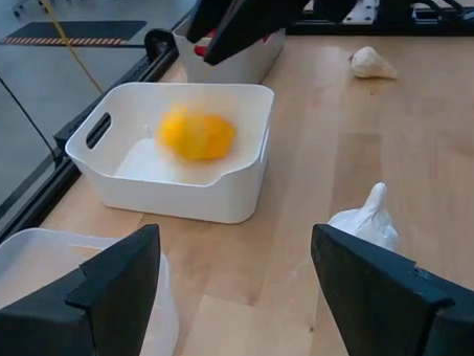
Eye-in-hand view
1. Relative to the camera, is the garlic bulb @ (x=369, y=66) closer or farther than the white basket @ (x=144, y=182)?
farther
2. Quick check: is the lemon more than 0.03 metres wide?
yes
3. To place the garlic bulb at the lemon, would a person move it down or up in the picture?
down
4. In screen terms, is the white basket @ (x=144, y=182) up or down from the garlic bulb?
down
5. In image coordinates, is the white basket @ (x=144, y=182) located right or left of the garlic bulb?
left
